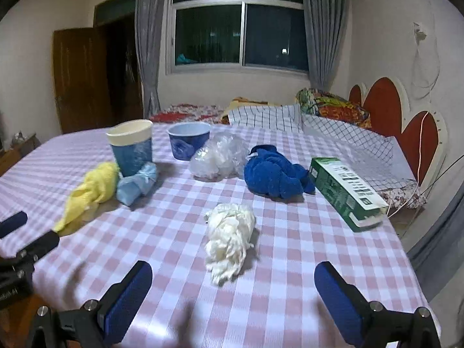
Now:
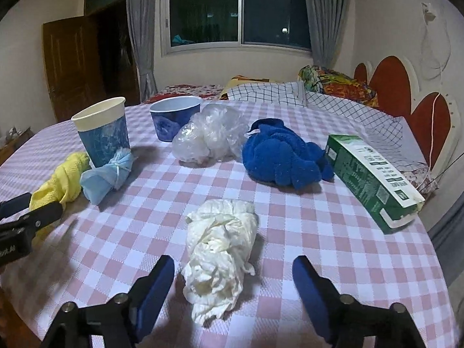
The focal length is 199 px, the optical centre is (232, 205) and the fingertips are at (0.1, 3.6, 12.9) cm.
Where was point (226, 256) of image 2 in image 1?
[235, 235]
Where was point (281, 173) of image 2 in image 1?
[272, 186]
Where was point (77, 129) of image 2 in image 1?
[110, 143]
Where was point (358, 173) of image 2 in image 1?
[333, 187]
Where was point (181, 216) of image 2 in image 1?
[199, 216]
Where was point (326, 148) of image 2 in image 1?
[310, 168]
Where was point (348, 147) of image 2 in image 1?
[327, 167]
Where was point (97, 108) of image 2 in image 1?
[128, 128]
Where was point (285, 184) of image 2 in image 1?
[276, 195]
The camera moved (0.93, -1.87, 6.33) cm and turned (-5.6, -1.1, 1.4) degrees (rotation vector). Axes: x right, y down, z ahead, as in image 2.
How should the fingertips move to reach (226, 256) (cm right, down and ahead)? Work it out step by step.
Same point in image 1: (235, 235)
Lens distortion: small
Without the rotation = (235, 235) rotated by (5.6, 1.1, -1.4) degrees = (239, 215)
Disparity in y = 215 − 256 = -41 px
Pixels from centre = 215 − 205 = 10 px
Depth = (focal length × move down − pixels from centre × move ahead) ÷ disparity = (199 × (-1.87) − 10 × 6.33) ÷ (-41) = (-372.13 − 63.3) ÷ (-41) = -435.43 ÷ (-41) = 10.6 cm
Right of the camera = (x − centre x) × depth ÷ focal length = (226 − 232) × 10.6 ÷ 199 = -0.3 cm
Down from the camera = (y − centre y) × depth ÷ focal length = (256 − 205) × 10.6 ÷ 199 = 2.7 cm
From the fingertips = (right, down, depth) − fingertips = (-0.3, 2.7, 10.6) − (0.1, 3.6, 12.9) = (-0.4, -0.9, -2.3) cm
Is that point where the fingertips would close? maybe
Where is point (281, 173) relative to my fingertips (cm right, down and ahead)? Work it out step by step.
Same point in image 1: (272, 186)
Lens distortion: small
Without the rotation = (272, 186) rotated by (5.6, 1.1, -1.4) degrees = (276, 165)
Disparity in y = 165 − 173 = -8 px, too small to triangulate
Depth by eye ≈ 17.7 cm
Right of the camera ≈ 4.4 cm
Down from the camera ≈ -3.0 cm
From the fingertips = (right, down, depth) − fingertips = (4.4, -3.0, 17.7) − (0.1, 3.6, 12.9) = (4.3, -6.6, 4.8) cm
Is that point where the fingertips would close? no
